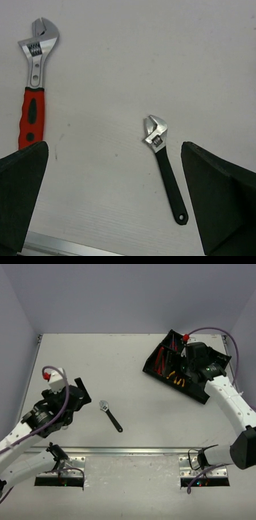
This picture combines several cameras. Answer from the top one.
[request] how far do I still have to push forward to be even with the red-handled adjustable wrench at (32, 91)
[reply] Roughly 176 mm
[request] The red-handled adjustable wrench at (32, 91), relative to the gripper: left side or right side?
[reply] Left
